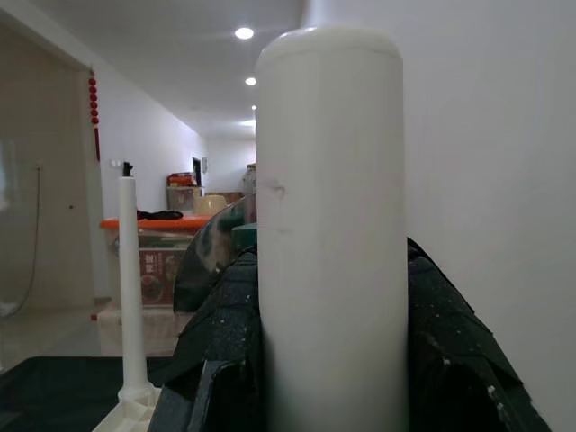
Query: Is the gap between the camera and the spot at pixel [286, 418] smaller than 4.5 cm? True or false?
Result: False.
Query: please estimate depth for the spot at pixel [272, 373]
Result: 6.6 cm.
Query: Where along the depth axis is the spot at pixel [418, 273], counting from the camera?
Result: 7.6 cm.
Query: For the log: distance between the spot at pixel [418, 273] and the spot at pixel [286, 418]?
Result: 3.8 cm.
Query: In this image, which is closer: the spot at pixel [131, 387] or the spot at pixel [389, 62]?
Result: The spot at pixel [389, 62].
Query: Need depth of the spot at pixel [440, 320] from the camera.
Result: 6.3 cm.
Query: So how far away from us is the spot at pixel [559, 21] in this picture?
Result: 30.2 cm.
